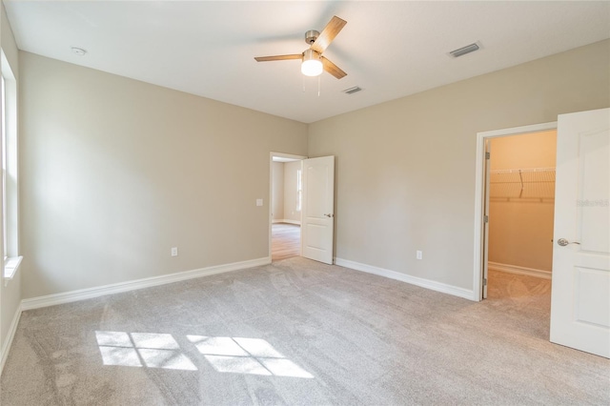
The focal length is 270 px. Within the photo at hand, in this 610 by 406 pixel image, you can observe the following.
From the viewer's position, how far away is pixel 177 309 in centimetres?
304

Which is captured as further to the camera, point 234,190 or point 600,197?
point 234,190

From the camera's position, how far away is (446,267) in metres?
3.68

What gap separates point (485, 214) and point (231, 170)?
12.6ft

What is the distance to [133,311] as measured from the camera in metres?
2.97

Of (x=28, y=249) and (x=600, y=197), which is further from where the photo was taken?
(x=28, y=249)

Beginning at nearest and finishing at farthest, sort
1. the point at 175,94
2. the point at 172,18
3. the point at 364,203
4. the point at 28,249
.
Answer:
1. the point at 172,18
2. the point at 28,249
3. the point at 175,94
4. the point at 364,203

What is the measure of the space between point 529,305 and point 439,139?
7.72 ft

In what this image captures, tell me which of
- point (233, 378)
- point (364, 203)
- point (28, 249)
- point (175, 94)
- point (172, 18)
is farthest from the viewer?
point (364, 203)

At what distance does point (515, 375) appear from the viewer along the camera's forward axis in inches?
78.1

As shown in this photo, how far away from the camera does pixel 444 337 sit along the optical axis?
8.19ft

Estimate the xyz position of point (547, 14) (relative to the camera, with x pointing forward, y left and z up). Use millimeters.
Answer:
(2221, -2022, 1569)

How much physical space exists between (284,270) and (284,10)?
146 inches

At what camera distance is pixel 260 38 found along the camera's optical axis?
2.59 metres

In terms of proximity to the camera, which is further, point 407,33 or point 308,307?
point 308,307

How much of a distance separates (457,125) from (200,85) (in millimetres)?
3552

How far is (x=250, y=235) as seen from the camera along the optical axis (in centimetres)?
482

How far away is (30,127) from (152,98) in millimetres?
1349

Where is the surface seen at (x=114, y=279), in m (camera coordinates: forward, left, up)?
(3.48, 2.48, -1.00)

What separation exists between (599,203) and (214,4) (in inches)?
141

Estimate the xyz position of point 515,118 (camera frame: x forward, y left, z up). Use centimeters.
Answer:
(310, -244, 98)

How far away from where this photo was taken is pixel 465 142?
3.49 meters

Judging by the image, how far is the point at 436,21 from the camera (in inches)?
91.0
